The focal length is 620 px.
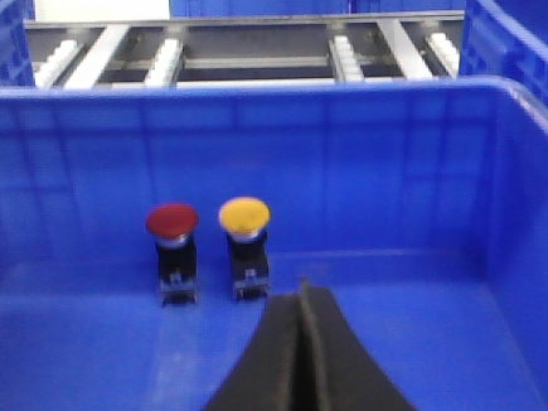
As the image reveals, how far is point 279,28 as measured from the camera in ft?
3.676

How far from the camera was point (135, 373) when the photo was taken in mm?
447

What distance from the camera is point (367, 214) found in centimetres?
52.6

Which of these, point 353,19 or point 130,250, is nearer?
point 130,250

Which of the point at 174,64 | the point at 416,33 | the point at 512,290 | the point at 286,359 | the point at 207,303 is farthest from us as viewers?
the point at 416,33

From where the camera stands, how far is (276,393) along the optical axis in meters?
0.081

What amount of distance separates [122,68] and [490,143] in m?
0.753

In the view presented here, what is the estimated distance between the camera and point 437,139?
0.487 meters

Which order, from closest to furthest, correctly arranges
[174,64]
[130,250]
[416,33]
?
[130,250], [174,64], [416,33]

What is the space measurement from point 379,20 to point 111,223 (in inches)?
30.66

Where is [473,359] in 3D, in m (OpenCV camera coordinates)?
(0.142, 0.109, 0.448)

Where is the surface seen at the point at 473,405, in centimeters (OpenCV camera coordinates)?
(13.1, 13.1, 41.8)

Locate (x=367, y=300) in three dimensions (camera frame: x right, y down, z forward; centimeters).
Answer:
(7.5, 7.6, 50.1)

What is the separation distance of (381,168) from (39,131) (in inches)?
10.53

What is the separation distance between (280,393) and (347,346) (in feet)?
0.049

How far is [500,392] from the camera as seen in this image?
0.425 meters

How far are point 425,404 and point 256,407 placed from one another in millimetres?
373

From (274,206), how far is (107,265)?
0.153m

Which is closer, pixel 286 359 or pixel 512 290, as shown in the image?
pixel 286 359

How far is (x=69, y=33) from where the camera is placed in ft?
3.658

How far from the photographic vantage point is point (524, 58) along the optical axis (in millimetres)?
551

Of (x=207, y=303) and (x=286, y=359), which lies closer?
(x=286, y=359)

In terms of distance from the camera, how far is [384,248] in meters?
0.545
